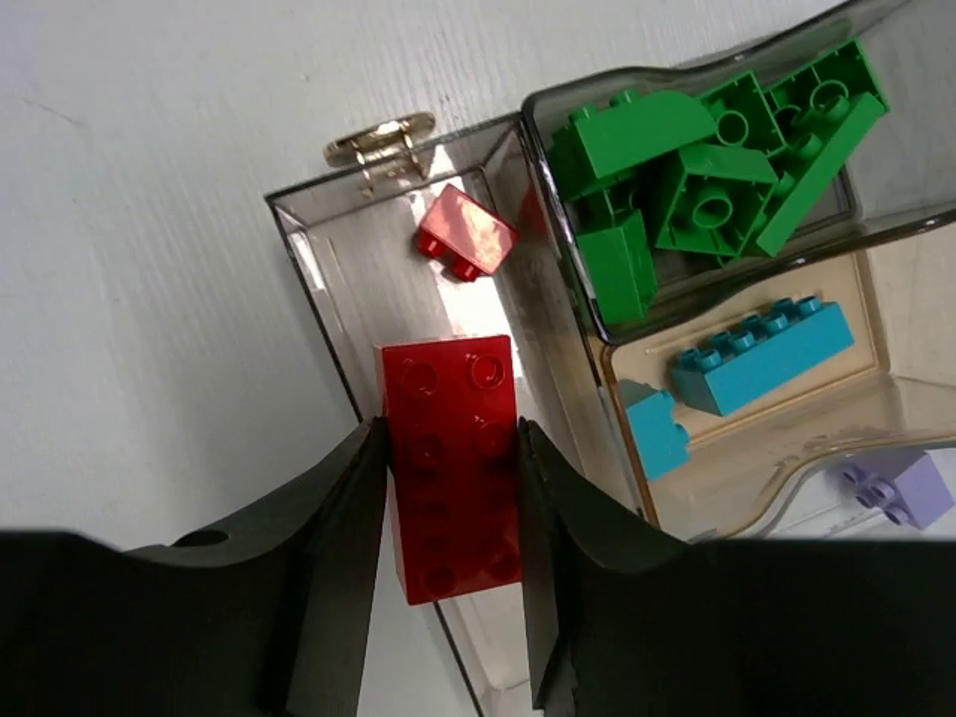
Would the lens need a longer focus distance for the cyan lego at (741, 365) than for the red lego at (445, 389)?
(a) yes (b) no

a

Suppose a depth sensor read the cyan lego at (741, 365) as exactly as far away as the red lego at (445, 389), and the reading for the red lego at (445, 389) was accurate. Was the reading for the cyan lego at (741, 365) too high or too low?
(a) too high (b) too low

b

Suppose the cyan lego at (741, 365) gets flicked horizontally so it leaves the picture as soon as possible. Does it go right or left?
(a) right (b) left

a

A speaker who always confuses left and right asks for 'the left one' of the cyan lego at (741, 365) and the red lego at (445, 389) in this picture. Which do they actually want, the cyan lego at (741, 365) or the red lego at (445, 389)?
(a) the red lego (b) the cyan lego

b

